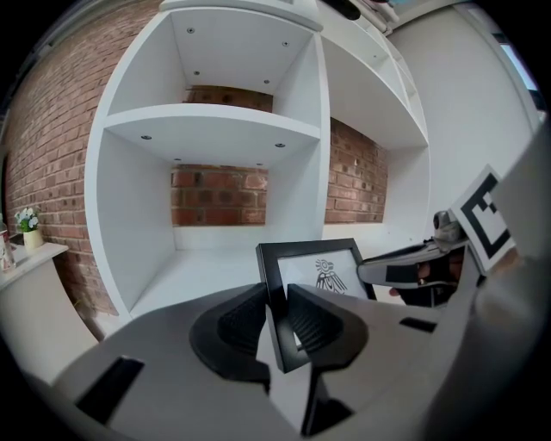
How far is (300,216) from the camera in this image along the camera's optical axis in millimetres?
189

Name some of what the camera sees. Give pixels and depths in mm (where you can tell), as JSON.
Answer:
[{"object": "upright divider", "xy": [323, 155], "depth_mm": 144}, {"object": "small potted plant", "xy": [30, 226]}]

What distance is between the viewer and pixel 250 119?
0.110m

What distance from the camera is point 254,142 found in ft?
0.542

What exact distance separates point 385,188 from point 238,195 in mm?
962

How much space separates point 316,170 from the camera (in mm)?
152

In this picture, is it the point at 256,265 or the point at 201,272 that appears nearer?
the point at 201,272

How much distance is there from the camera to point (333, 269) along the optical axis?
0.133 metres

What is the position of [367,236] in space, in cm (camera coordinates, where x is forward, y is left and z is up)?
(58.3, -46.9, -8.4)

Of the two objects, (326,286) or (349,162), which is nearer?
(326,286)

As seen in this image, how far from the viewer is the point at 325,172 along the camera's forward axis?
149 mm

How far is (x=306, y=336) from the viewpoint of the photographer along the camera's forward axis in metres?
0.074

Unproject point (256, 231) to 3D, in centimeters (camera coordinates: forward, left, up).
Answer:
(37.8, 5.4, -3.3)

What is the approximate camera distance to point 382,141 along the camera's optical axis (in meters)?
0.493

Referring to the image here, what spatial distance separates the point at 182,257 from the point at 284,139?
0.332m

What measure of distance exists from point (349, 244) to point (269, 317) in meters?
0.126

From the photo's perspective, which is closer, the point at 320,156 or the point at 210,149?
the point at 320,156

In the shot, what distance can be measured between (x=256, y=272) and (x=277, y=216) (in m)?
0.127
